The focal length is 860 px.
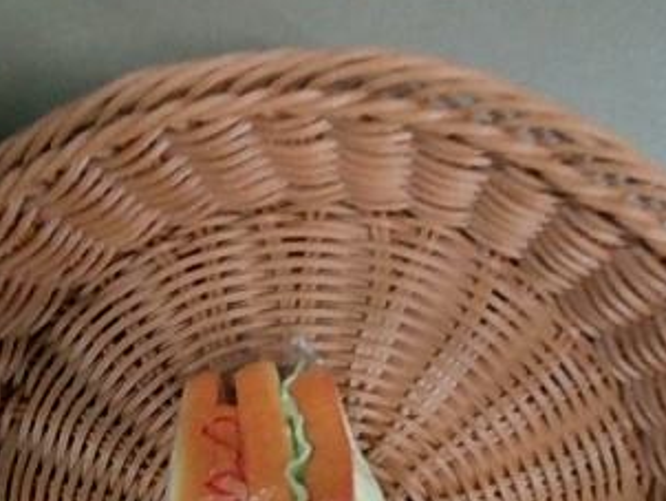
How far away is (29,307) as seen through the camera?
25.7cm

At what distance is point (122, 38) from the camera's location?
274mm

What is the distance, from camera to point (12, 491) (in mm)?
269

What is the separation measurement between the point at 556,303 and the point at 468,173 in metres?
0.06

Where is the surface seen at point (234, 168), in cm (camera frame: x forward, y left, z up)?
(24.4, 2.8, 2.2)

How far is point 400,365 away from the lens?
263mm

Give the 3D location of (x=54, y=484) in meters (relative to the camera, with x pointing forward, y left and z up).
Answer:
(0.268, 0.091, -0.076)

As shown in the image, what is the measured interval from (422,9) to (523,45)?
0.108 feet

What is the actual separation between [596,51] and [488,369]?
0.335 ft

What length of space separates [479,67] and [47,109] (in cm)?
13.5

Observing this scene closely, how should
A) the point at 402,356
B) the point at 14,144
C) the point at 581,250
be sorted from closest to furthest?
the point at 14,144
the point at 581,250
the point at 402,356

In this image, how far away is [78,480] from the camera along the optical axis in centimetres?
26.8

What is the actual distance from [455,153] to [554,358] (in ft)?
0.26

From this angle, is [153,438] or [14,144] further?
[153,438]

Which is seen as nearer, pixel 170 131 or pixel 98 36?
pixel 170 131

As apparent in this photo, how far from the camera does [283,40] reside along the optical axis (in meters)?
0.27

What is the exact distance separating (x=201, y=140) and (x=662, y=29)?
146 mm

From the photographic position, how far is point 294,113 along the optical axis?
8.71 inches

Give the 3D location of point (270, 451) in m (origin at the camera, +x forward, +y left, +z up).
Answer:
(0.214, 0.016, -0.051)

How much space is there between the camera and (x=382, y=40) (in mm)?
274

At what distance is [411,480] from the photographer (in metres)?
0.26

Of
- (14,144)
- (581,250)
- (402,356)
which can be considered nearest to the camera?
(14,144)

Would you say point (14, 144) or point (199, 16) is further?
point (199, 16)
